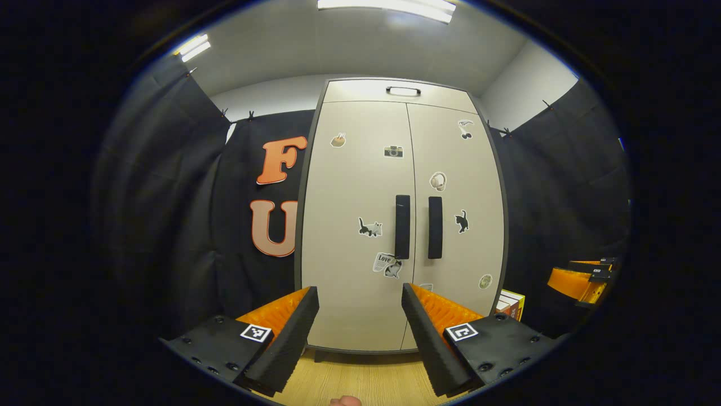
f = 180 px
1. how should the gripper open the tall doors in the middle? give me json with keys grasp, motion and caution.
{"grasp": "close the jaws around one of the long vertical black handles", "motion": "pull slowly towards you, letting the door swing on its outer edge", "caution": "keep the jaws from scraping the stickers and leave room for the door to swing"}
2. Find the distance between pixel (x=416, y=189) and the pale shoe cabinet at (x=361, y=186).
Roughly 12.1 centimeters.
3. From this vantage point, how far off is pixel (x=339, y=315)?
Roughly 33.3 centimeters.
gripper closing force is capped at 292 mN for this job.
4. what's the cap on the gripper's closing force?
292 mN
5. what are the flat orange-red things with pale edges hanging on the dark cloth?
big letters, an f and a u
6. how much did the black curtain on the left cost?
i can't tell its price from a photo.
